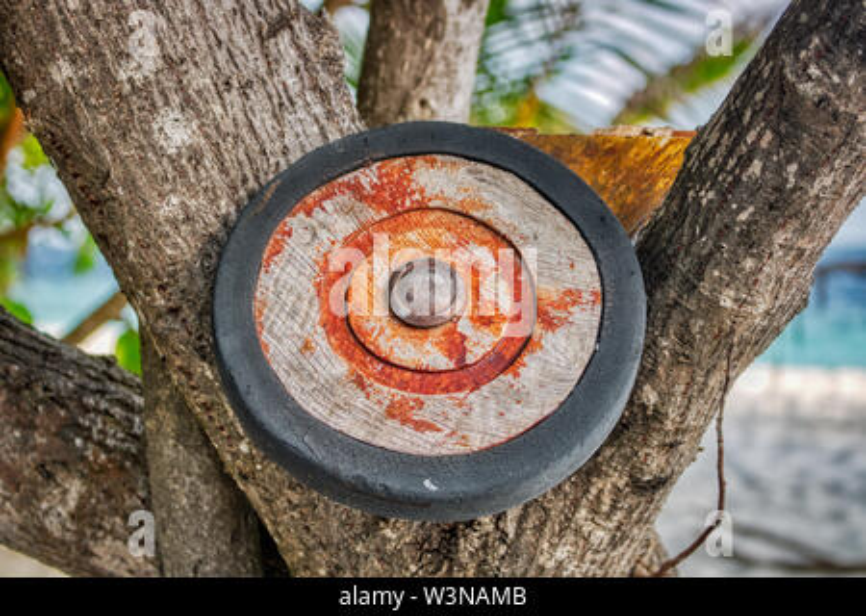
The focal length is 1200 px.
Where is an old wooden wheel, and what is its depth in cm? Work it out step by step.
Pixel: (430, 320)
Edges: (214, 308), (641, 332)
Apparent size = √((641 - 214)² + (332 - 308)²) = 428 px
Actual size ≈ 20.0 cm
Distance = focal length · actual size / apparent size = 1200 · 20.0 / 428 = 56.1 cm
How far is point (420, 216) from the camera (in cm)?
58.1
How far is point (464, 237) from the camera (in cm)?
57.8
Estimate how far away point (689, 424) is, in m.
0.60
